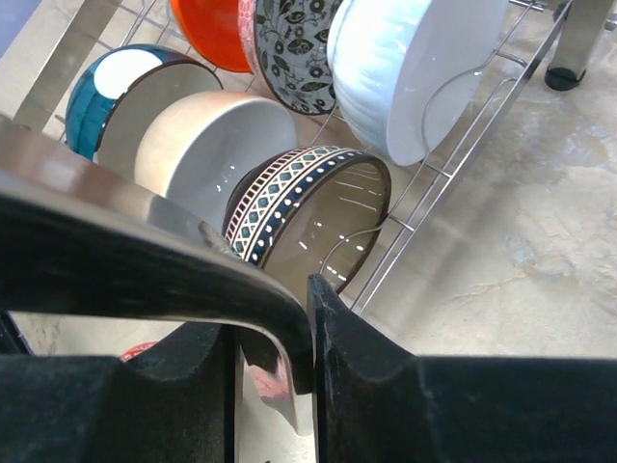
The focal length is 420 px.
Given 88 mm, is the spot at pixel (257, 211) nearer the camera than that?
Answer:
No.
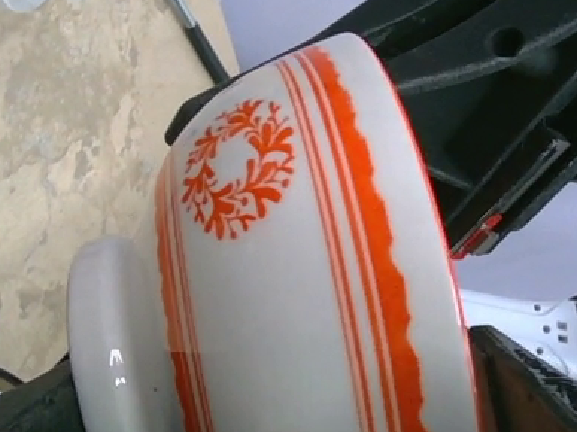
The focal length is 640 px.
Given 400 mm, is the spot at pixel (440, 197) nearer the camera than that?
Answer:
Yes.
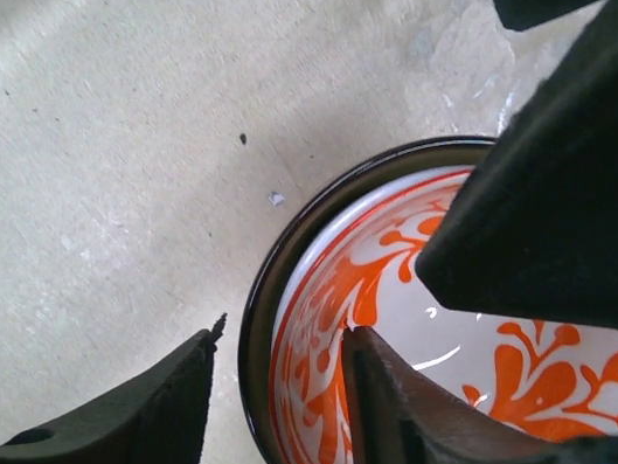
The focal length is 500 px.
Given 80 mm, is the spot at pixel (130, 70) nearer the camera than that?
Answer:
No.
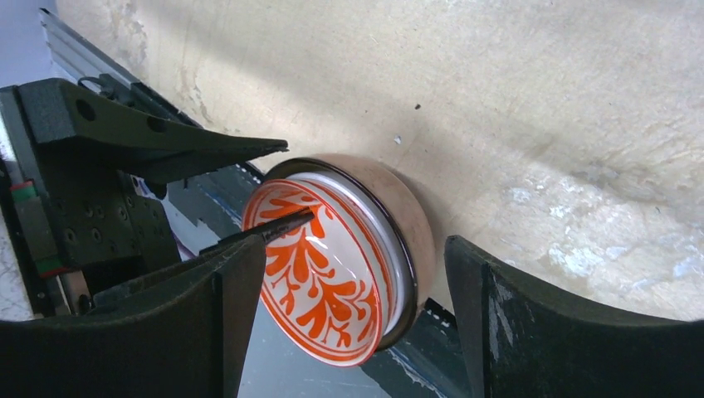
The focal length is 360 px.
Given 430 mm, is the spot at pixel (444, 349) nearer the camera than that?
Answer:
Yes.
